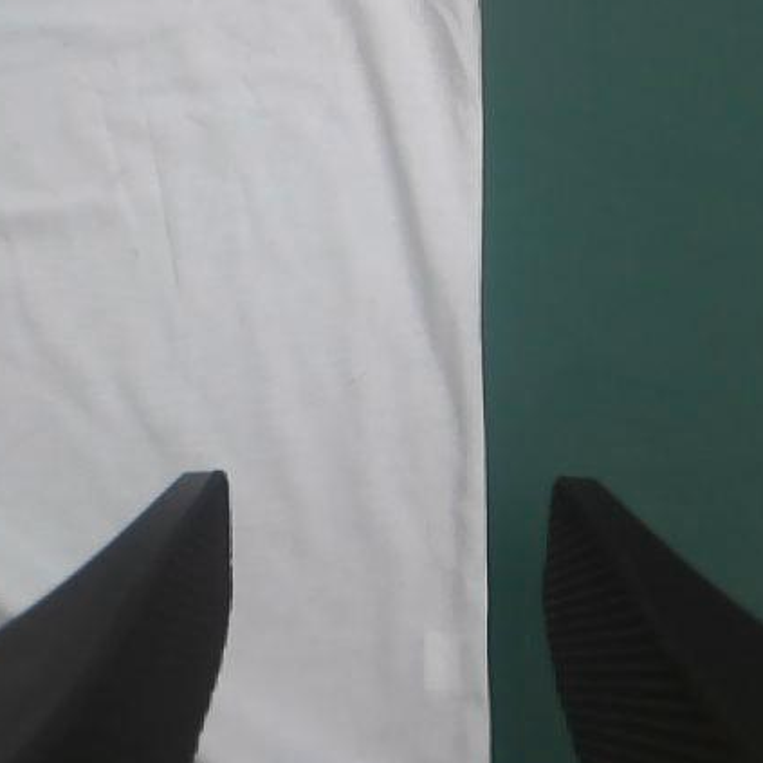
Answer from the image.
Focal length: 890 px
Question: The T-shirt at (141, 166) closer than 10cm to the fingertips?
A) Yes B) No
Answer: B) No

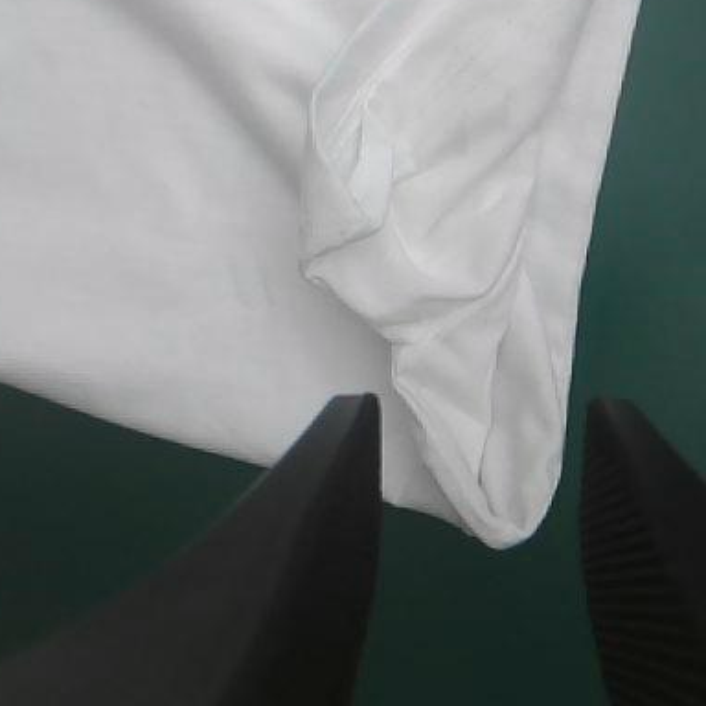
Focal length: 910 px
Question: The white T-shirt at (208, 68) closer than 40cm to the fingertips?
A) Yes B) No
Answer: A) Yes

